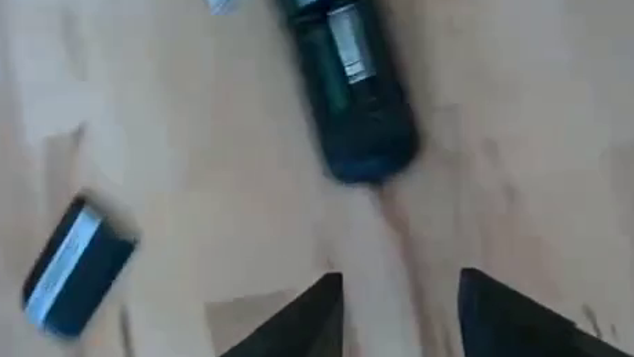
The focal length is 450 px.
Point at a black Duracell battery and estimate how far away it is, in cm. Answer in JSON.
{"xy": [87, 251], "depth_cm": 20.8}
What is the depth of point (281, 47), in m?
0.196
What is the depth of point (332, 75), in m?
0.175
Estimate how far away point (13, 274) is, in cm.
23.3
